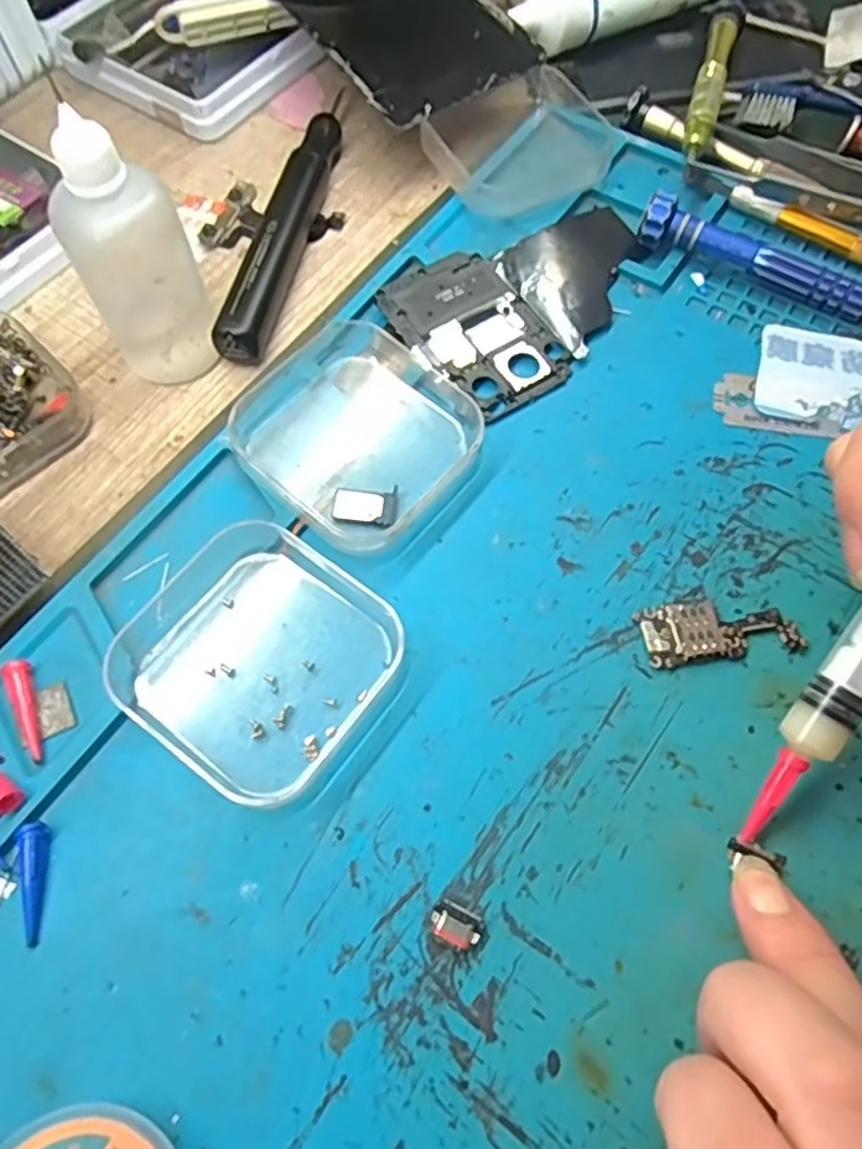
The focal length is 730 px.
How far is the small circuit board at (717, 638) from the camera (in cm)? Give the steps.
Opposite edges: (643, 643), (794, 623)
Physical span ≈ 4.3 cm
Apparent span = √((794 - 643)² + (643 - 623)²) = 152 px
Depth = focal length · physical span / apparent span = 730 · 4.3 / 152 = 20.7 cm
